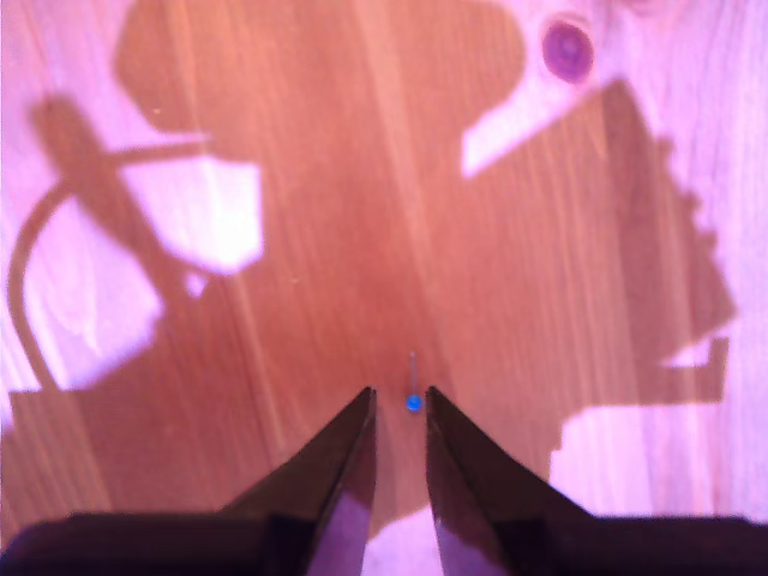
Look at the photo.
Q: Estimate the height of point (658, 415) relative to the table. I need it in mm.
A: Approximately 0 millimetres.
